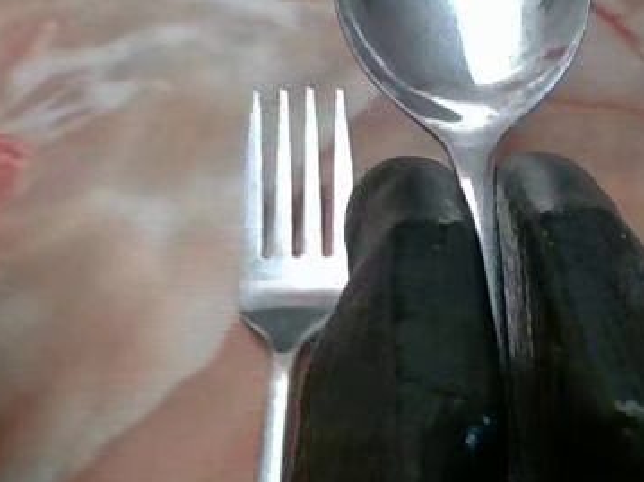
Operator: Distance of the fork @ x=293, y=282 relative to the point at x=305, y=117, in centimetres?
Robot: ~4.8 cm
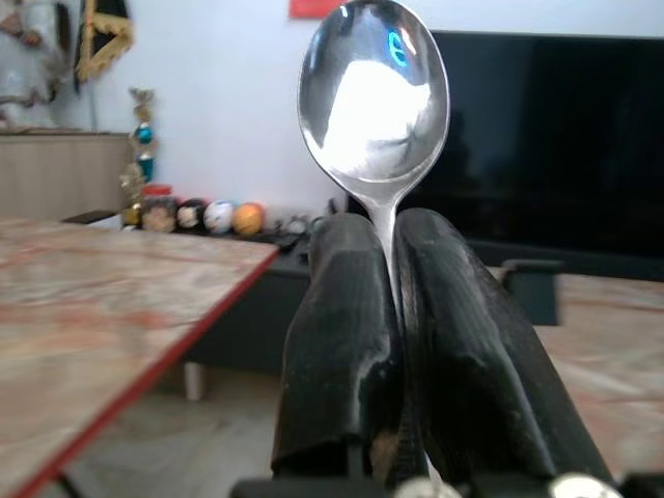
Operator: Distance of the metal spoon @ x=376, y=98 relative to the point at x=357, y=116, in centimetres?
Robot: ~0.7 cm
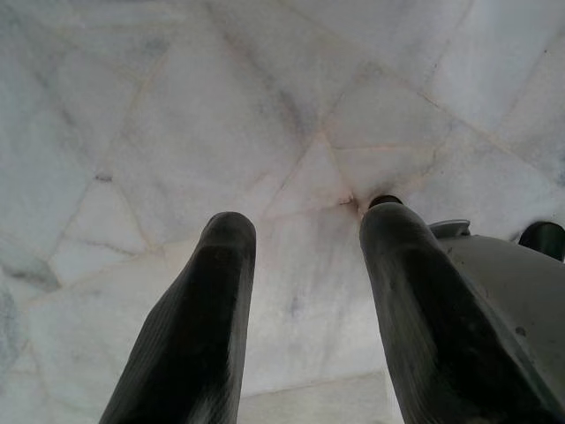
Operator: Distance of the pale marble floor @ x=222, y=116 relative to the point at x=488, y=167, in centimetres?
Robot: ~46.4 cm
